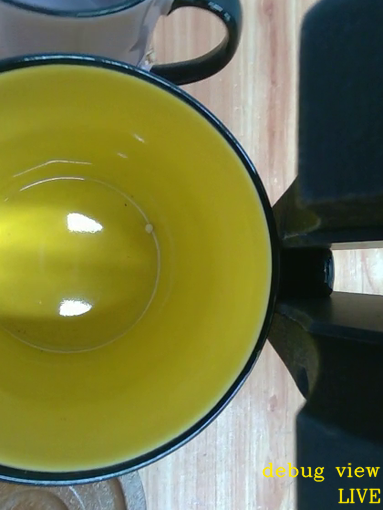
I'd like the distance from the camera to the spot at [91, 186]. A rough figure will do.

13 cm

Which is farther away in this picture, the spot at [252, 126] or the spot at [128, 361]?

the spot at [252, 126]

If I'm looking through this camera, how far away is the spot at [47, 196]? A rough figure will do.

13 cm

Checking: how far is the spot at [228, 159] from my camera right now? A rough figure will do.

9 cm

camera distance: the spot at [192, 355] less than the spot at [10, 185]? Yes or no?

yes

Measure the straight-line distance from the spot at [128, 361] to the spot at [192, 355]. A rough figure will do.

3 cm

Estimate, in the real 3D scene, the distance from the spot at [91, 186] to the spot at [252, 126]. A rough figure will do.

14 cm

